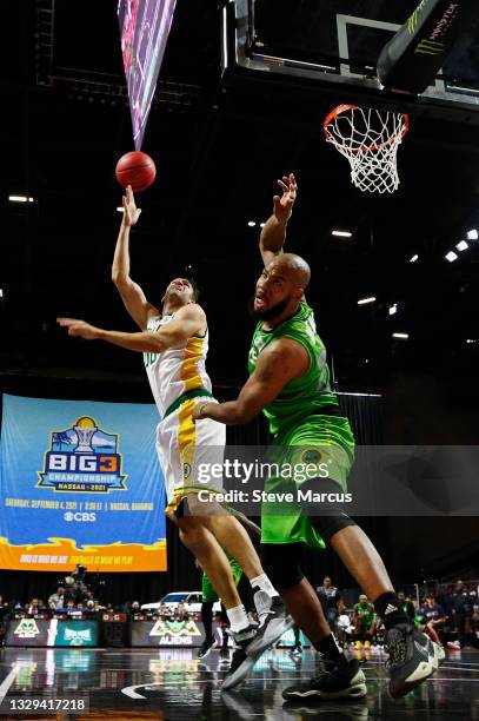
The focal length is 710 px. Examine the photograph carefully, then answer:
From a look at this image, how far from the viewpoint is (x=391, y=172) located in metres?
8.17

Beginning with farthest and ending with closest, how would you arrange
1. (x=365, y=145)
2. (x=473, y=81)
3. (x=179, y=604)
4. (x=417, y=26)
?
(x=179, y=604), (x=365, y=145), (x=473, y=81), (x=417, y=26)

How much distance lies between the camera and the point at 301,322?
3053mm

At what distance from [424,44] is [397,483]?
15.5 m

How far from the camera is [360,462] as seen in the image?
20.2m

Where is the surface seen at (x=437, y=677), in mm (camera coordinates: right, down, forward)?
(1174, 1883, 4199)

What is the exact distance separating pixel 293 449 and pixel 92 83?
319 inches

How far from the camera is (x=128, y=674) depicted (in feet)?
14.9

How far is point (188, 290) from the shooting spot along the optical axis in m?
4.49

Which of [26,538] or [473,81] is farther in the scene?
[26,538]

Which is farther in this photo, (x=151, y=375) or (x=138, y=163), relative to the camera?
(x=138, y=163)

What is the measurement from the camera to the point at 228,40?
5719mm

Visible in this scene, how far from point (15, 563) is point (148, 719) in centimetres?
1515

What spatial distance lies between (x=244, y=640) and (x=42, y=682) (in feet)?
3.55

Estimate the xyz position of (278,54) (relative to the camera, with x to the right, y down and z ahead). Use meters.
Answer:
(0.32, -2.49, 5.77)

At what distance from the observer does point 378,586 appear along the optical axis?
2.52 m

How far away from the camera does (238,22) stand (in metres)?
5.76

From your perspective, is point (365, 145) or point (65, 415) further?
point (65, 415)

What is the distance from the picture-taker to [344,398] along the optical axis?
833 inches

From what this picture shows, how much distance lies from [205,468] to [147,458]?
14.0 meters

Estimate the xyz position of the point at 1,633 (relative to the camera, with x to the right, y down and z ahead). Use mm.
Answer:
(-4136, 4741, 12305)

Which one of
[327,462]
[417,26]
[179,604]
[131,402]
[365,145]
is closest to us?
[327,462]

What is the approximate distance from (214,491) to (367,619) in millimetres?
10799
